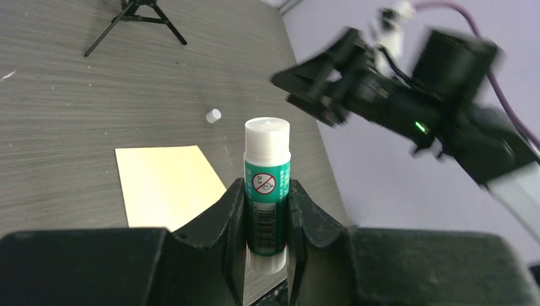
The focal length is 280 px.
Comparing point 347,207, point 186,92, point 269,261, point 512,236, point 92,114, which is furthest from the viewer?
point 347,207

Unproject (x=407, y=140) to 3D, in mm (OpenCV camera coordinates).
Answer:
(351, -36, 699)

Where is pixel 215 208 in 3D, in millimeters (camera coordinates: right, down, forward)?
(-21, 20, 104)

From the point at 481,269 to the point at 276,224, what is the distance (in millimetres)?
91

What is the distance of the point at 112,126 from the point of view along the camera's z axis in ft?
1.224

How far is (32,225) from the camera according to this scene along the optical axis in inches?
11.11

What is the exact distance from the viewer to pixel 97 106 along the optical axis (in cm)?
36.6

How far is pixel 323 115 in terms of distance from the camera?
37.8cm

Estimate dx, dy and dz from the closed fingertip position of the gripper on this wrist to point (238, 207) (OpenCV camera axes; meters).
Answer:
(-0.010, 0.003, -0.042)

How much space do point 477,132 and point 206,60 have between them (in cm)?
46.8

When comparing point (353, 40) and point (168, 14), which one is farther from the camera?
point (168, 14)

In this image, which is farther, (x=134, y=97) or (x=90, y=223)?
(x=134, y=97)

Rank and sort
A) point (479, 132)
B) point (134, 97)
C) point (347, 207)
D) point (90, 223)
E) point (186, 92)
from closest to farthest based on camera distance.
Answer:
1. point (479, 132)
2. point (90, 223)
3. point (134, 97)
4. point (186, 92)
5. point (347, 207)

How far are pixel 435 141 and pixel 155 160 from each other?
36.7 centimetres

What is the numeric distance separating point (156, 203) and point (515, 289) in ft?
1.323

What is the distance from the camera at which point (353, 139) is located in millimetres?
782

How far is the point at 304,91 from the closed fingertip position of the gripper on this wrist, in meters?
0.218

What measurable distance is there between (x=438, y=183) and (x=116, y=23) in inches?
29.28

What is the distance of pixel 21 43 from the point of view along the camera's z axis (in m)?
0.324

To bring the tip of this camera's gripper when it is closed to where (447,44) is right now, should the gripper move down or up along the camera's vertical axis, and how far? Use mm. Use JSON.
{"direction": "up", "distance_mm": 123}

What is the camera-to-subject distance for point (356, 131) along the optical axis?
30.52 inches

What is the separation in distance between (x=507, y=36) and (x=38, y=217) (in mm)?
848

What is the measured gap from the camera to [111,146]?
364 millimetres

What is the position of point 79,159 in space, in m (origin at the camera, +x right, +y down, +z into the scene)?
(-0.232, 0.005, 0.331)

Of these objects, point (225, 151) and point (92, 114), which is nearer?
point (92, 114)

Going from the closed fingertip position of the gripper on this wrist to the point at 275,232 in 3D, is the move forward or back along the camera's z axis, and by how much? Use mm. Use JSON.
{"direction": "back", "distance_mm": 29}

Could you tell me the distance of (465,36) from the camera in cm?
25.8
